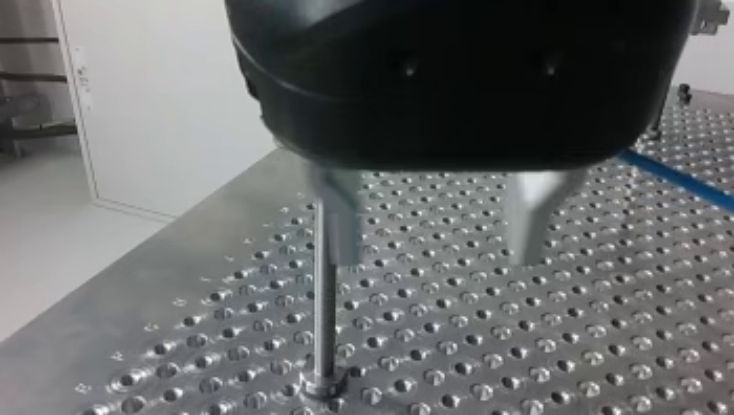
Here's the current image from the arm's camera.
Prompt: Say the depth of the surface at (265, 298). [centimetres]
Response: Around 30.6 centimetres.

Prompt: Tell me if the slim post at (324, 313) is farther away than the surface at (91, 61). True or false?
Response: False

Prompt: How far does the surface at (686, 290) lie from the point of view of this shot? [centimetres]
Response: Roughly 32.6 centimetres.

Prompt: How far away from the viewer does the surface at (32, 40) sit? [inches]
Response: About 72.7 inches.

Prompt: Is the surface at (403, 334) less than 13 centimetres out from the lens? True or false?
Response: False

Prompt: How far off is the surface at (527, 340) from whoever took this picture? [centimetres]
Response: Maybe 28.7 centimetres.

